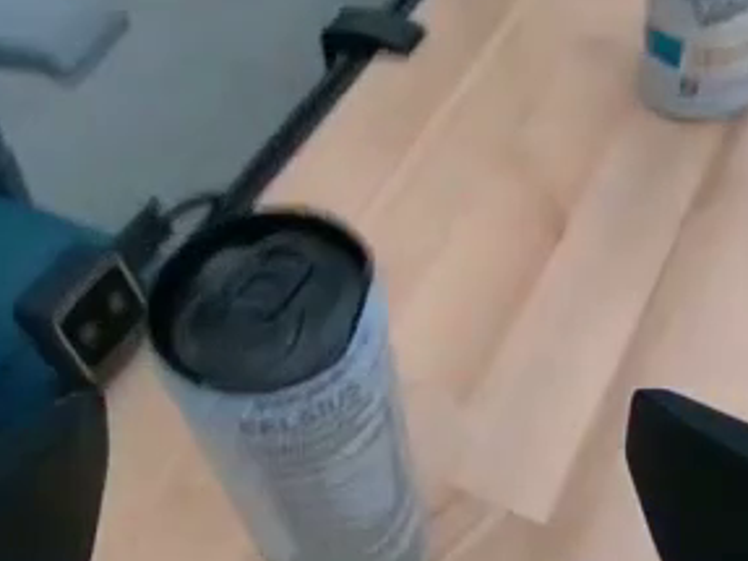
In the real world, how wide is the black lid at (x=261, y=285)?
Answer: About 50 mm.
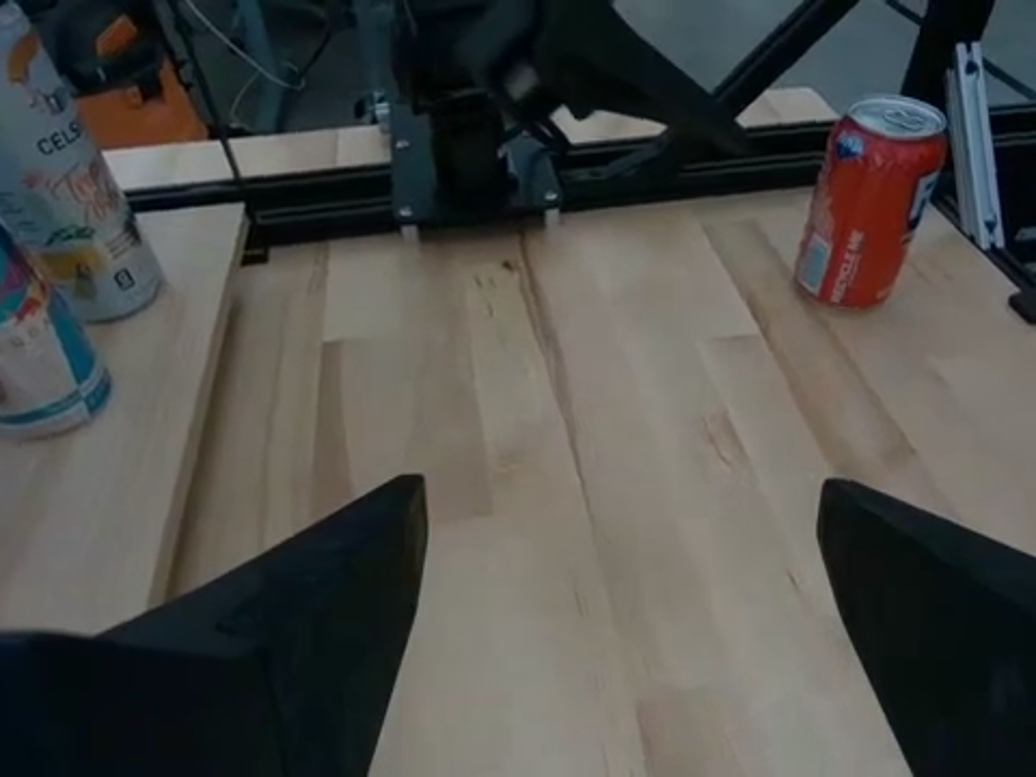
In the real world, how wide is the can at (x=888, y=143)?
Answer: About 62 mm.
